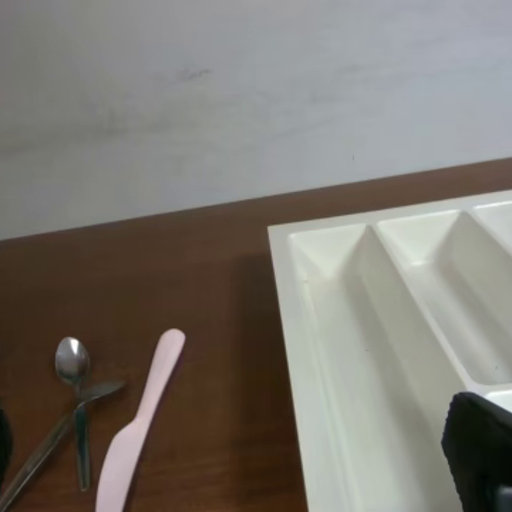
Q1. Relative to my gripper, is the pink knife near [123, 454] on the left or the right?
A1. left

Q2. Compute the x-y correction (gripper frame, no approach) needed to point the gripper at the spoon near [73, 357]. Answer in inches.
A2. left by 5.0 inches and down by 6.4 inches

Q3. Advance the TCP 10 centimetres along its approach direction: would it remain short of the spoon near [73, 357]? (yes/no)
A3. yes

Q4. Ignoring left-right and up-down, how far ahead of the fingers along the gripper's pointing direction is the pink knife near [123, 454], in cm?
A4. about 14.3 centimetres

